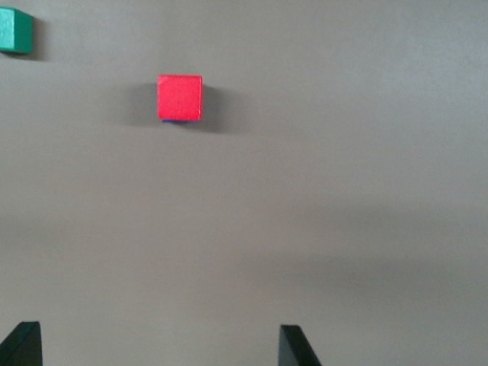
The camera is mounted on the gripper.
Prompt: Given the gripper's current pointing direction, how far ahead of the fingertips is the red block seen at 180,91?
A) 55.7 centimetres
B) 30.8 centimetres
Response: B

